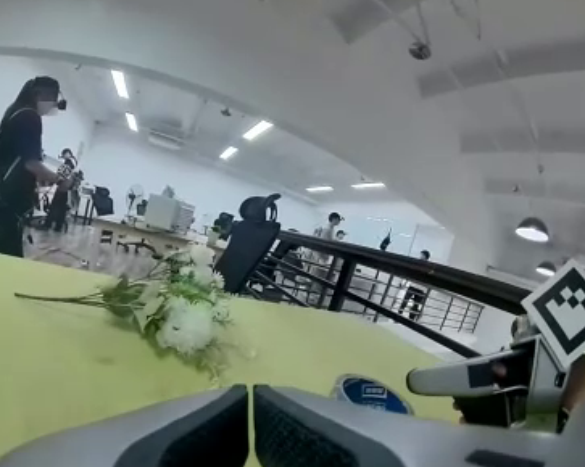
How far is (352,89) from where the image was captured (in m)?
2.842

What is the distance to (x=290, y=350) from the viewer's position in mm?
376

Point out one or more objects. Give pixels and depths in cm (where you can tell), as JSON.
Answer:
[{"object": "person", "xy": [24, 176]}, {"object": "tape", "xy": [371, 392], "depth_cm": 25.1}]

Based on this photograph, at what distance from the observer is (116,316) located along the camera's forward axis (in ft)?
0.873

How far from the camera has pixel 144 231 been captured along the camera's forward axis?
4.898ft

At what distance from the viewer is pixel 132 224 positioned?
1.481 m

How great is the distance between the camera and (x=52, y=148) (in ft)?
11.465

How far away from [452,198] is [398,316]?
13.838 ft

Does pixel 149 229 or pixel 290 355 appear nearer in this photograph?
pixel 290 355

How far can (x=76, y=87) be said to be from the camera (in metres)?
3.533

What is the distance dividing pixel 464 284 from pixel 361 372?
0.537m

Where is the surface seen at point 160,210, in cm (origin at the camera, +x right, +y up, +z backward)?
(-98.4, 20.1, -167.3)

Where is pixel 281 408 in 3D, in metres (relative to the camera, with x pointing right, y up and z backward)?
(-0.002, -0.066, -0.078)

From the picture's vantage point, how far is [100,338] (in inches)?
8.28

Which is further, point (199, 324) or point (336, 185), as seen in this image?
point (336, 185)

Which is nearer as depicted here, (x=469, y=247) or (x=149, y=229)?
(x=149, y=229)

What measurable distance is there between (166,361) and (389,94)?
3.835m

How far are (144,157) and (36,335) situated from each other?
633.0 cm
